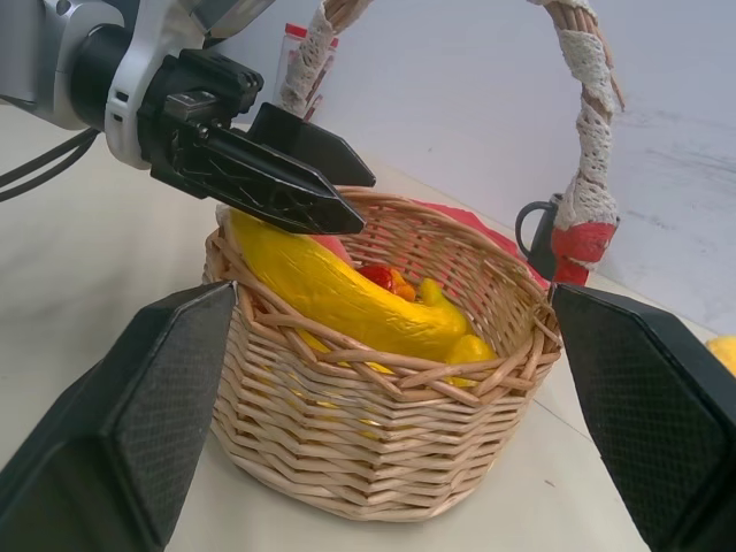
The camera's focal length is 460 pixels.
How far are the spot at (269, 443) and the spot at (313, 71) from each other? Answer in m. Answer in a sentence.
The spot at (313, 71) lies at a distance from the spot at (269, 443) of about 0.179 metres.
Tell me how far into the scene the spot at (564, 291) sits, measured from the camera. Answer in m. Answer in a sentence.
The distance between the lens and the spot at (564, 291) is 0.099 metres.
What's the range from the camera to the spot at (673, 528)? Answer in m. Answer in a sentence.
In camera coordinates, the spot at (673, 528) has a depth of 0.062 metres.
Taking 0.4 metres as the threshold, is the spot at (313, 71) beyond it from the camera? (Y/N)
N
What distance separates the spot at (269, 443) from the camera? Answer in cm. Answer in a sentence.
The distance between the lens and the spot at (269, 443) is 20.3 centimetres.
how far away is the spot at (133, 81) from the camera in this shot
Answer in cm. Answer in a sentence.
From where the picture was taken, the spot at (133, 81) is about 16.8 centimetres away.
